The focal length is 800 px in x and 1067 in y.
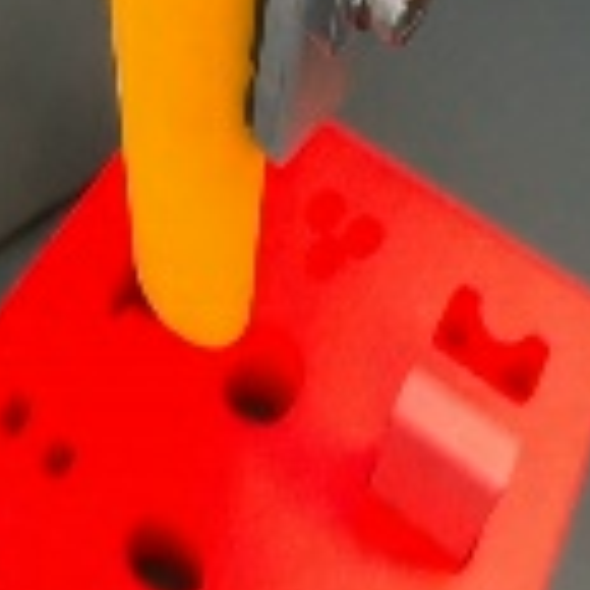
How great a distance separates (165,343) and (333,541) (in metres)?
0.092

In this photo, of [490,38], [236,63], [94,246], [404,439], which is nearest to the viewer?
[236,63]

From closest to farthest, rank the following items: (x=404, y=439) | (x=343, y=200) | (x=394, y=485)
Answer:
(x=404, y=439)
(x=394, y=485)
(x=343, y=200)

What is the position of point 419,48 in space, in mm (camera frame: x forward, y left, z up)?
(511, -77, 117)

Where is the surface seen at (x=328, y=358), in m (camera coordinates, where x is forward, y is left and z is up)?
(0.352, -0.013, -0.020)

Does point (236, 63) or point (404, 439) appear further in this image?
point (404, 439)

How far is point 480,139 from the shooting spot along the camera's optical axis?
0.483 meters

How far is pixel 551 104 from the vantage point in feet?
1.642

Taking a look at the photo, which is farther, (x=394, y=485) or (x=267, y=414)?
(x=267, y=414)

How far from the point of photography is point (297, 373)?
35.6cm

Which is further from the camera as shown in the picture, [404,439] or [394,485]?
[394,485]

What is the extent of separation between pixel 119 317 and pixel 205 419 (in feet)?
0.178

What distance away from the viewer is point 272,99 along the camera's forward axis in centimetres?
12.5

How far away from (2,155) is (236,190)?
0.938ft

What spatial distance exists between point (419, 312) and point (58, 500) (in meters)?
0.167

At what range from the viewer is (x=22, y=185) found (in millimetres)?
410

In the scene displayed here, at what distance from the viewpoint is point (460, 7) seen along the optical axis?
1.739ft

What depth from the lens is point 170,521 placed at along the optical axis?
1.040 feet

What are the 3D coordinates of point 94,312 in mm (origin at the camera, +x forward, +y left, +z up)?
(349, 89, -6)

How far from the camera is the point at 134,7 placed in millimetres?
127

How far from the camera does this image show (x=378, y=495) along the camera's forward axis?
0.327 metres

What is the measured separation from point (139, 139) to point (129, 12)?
0.083ft

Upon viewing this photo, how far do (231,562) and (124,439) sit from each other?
0.057 m
